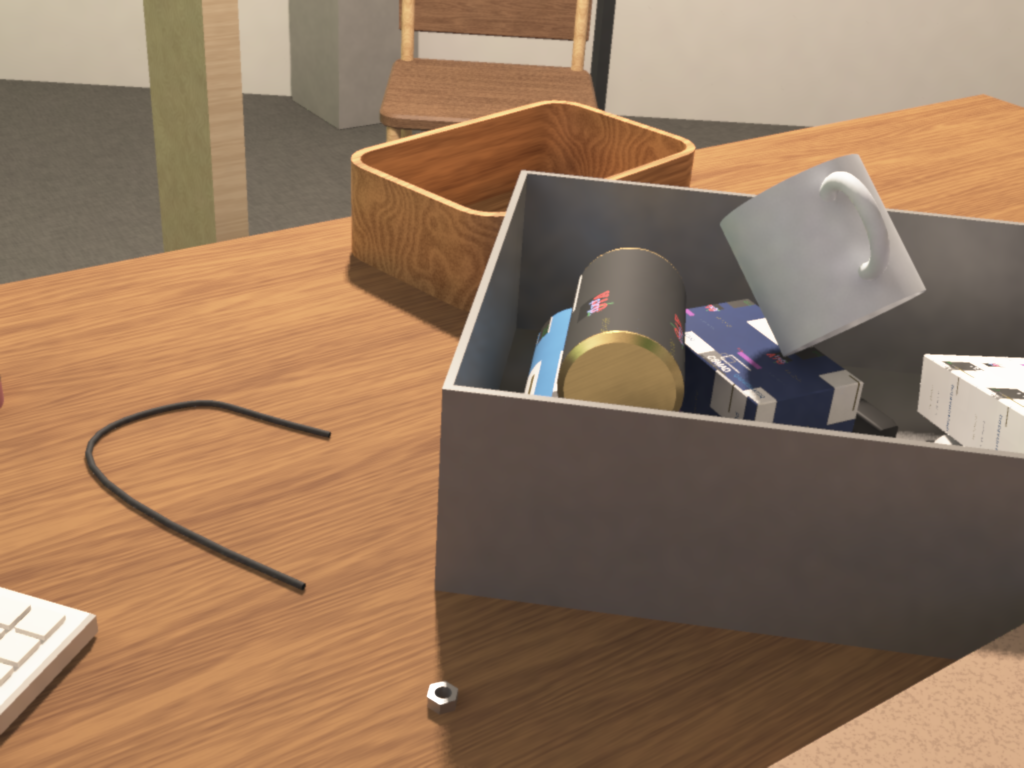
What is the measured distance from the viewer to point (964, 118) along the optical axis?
4.660 ft

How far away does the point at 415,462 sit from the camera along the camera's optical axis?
74.3 centimetres

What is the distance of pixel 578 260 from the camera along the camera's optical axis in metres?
0.864

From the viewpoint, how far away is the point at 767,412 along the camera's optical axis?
2.280 feet

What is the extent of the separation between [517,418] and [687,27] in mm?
3531

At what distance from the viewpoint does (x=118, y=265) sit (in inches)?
37.47

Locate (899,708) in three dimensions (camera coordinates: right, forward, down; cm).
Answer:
(15.7, 50.7, 13.2)

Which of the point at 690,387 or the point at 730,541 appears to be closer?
the point at 730,541

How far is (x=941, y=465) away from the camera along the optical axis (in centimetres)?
56.8

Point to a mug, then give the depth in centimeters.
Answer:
(821, 253), 67.6 centimeters

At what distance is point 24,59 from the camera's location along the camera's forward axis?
3.929 metres

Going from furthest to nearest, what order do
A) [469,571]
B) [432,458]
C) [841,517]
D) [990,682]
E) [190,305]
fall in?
[190,305], [432,458], [469,571], [841,517], [990,682]

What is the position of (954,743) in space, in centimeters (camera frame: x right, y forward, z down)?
(17.4, 49.2, 14.1)

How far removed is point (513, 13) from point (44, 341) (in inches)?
81.51

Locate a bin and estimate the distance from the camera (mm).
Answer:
(485,181), 1097 mm

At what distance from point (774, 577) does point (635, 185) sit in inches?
12.61

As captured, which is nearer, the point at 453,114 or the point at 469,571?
the point at 469,571

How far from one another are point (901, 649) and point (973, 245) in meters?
0.319

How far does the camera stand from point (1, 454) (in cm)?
72.4
